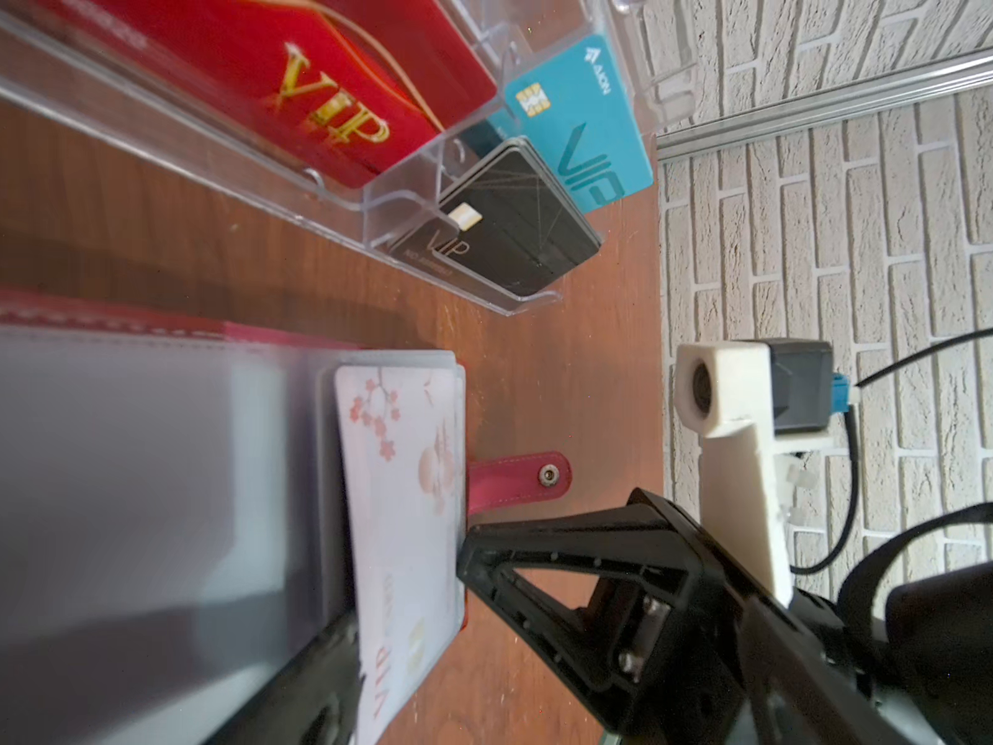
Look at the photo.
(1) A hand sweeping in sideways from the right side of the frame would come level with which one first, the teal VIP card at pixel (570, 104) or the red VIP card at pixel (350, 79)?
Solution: The teal VIP card.
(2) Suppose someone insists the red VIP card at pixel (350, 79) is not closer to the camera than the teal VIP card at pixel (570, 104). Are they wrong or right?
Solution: Wrong.
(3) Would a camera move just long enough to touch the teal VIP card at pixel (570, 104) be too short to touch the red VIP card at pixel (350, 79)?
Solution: No.
